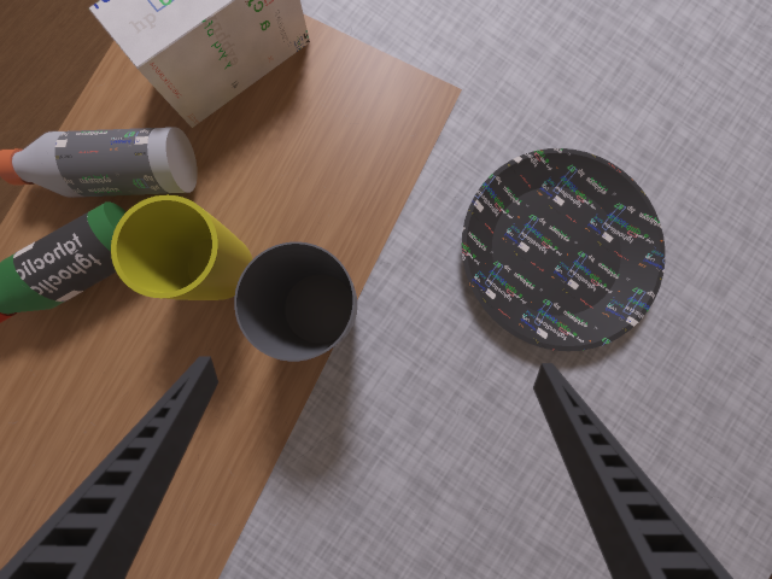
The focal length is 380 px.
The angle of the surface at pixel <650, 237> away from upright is 61°.
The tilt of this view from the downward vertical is 6°.
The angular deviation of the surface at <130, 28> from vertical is 90°.
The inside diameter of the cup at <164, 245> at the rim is 0.066 meters.
